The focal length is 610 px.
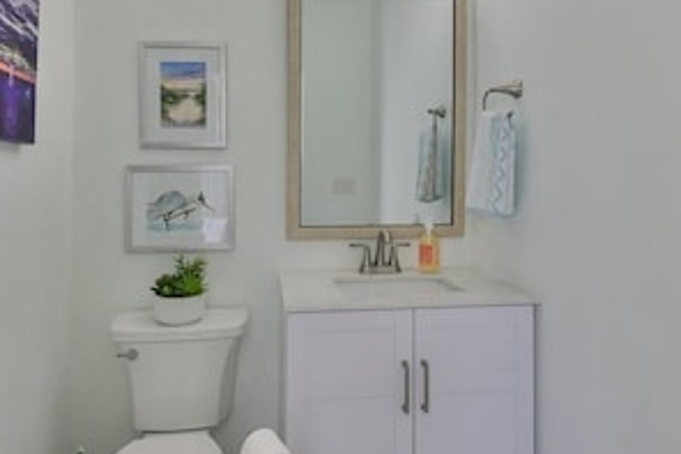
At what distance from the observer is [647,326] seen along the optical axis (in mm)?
1179

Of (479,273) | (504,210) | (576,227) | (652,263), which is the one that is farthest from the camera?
(479,273)

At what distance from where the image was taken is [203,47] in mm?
2190

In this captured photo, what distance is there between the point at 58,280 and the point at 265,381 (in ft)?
2.51

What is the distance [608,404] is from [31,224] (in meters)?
1.59

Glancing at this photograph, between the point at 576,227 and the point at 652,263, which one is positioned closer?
the point at 652,263

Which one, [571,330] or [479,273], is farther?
[479,273]

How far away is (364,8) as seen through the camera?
7.27ft

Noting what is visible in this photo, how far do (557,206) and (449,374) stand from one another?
553mm

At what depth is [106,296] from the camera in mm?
2244

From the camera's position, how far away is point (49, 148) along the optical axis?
1972 mm

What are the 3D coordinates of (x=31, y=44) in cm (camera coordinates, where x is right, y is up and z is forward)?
(-83, 50, 176)

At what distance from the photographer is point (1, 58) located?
1.57 m

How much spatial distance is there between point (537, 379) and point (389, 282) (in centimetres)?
62

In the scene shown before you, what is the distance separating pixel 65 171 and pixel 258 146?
2.05ft

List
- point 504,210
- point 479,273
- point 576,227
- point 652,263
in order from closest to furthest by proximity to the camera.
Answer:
point 652,263 → point 576,227 → point 504,210 → point 479,273

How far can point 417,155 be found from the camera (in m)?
2.25

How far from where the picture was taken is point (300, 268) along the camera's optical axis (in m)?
2.27

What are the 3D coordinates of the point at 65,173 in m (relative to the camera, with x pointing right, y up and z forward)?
(-0.88, 0.18, 2.13)

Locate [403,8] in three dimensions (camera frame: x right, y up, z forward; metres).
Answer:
(0.25, 0.81, 2.23)

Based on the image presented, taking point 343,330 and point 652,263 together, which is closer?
point 652,263

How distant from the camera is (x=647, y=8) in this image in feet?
3.81

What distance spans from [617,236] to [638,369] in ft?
0.94
